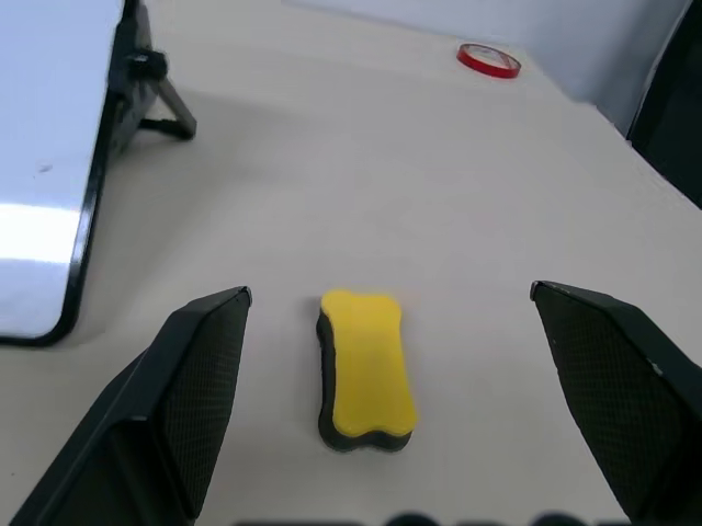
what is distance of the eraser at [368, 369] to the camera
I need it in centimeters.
Around 18.2 cm
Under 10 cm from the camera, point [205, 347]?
Yep
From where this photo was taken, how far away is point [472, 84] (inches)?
Around 19.5 in
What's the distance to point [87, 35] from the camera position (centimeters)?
Around 19.5 cm
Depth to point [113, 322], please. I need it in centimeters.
Around 19.2 cm
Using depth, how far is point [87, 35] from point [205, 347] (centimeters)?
Around 19.3 cm
